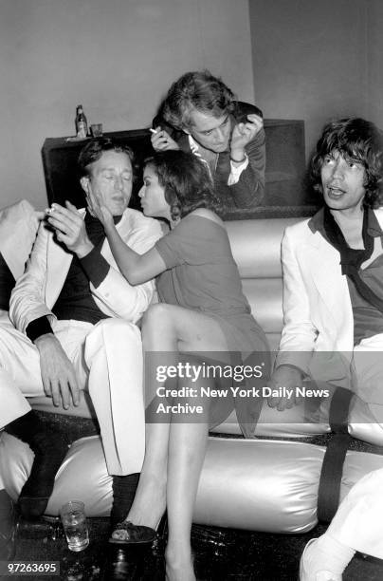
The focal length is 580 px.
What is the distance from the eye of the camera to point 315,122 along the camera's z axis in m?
3.03

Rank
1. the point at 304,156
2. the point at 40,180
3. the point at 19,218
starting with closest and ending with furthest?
the point at 19,218 < the point at 304,156 < the point at 40,180

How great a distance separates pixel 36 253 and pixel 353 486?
115 centimetres

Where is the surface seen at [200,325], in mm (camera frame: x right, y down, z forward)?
(22, 85, 1432)

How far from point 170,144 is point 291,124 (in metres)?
1.38

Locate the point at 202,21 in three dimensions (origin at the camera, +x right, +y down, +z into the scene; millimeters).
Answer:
(65, -1597, 3457)

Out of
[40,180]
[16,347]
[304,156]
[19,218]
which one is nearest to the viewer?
[16,347]

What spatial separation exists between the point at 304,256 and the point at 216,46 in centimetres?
236

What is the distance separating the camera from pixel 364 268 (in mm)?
1498

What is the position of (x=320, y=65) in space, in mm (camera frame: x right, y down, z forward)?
(662, -1148, 2979)

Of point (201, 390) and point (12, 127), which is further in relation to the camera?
point (12, 127)

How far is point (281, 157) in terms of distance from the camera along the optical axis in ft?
9.51

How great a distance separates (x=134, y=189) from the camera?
2.32 meters

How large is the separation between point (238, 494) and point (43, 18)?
301 cm

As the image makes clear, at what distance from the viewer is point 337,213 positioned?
1.55m

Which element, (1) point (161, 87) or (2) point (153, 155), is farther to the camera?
(1) point (161, 87)

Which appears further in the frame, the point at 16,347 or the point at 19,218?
the point at 19,218

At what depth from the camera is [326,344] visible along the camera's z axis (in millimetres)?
1537

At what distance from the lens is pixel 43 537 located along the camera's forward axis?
1.45 meters

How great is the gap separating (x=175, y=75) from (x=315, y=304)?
7.78 ft

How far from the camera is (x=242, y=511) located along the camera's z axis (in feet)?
4.42

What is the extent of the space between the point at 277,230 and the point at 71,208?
0.62 metres

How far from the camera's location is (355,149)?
147 centimetres
